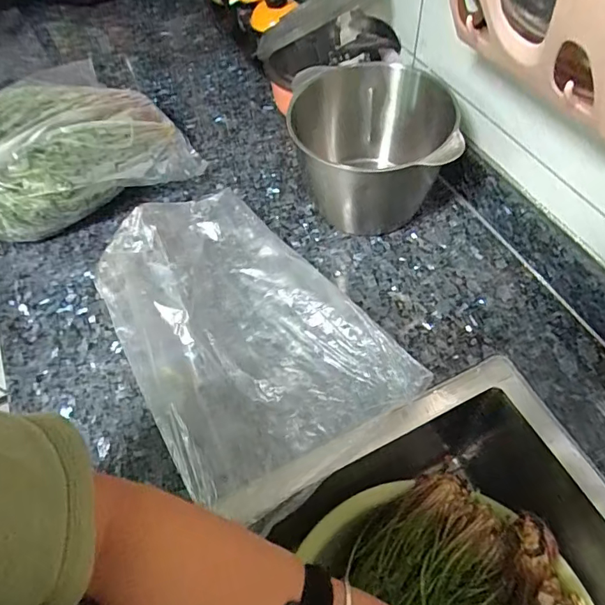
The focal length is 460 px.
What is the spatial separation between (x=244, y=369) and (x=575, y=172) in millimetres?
386

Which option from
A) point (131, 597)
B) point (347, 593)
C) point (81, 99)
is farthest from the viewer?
point (81, 99)

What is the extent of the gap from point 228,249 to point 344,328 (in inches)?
7.24

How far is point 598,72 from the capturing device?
0.314 m

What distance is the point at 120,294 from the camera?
53.5 cm

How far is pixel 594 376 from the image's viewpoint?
47.0 centimetres

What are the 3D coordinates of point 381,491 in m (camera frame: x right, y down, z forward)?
(0.089, 0.211, 0.517)

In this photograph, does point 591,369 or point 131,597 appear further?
point 591,369

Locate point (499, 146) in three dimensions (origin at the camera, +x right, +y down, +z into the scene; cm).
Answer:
(23.6, -18.7, 55.2)

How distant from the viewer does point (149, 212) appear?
20.57 inches

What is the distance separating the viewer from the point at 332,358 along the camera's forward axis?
487mm

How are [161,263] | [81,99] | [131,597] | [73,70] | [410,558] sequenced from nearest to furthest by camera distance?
[131,597] → [410,558] → [161,263] → [81,99] → [73,70]

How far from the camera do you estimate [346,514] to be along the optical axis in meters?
0.510

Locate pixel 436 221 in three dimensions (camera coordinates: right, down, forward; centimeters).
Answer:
(17.2, -10.4, 59.1)

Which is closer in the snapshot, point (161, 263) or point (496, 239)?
point (161, 263)

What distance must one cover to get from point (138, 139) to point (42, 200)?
0.154m

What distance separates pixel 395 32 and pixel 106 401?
1.906 ft

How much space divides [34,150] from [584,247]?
2.090 feet

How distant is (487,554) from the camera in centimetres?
46.0

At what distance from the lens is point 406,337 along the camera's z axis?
1.666 ft

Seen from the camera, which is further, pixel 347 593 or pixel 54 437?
pixel 347 593
